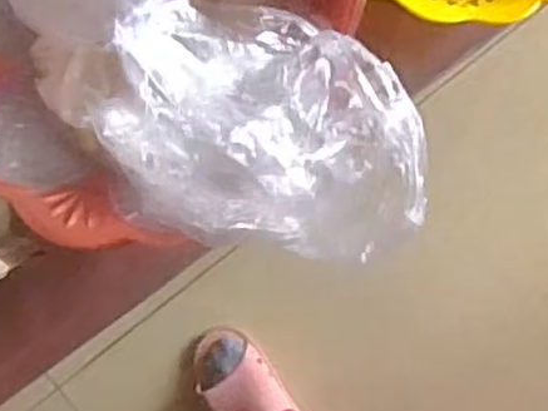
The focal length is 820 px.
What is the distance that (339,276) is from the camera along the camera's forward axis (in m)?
1.121

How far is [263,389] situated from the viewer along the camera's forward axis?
1037 mm

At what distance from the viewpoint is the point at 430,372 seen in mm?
1122

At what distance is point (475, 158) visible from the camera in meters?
1.065

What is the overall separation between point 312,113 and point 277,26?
0.152 ft

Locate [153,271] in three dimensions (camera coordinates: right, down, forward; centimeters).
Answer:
(-9.4, 5.0, 62.5)

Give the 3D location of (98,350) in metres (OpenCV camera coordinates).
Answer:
(-0.238, 0.193, 1.082)

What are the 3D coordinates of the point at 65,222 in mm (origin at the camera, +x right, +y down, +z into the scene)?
(-130, 10, 494)

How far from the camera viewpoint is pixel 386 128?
39.2 centimetres

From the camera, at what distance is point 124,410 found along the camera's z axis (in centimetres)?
110.5

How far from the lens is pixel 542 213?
1044mm

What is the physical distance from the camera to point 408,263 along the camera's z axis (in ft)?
3.653

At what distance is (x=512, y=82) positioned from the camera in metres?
1.019

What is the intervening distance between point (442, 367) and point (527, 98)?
364mm

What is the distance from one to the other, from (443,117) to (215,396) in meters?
0.456

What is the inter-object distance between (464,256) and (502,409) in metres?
0.198

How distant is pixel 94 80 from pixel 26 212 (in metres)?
0.166
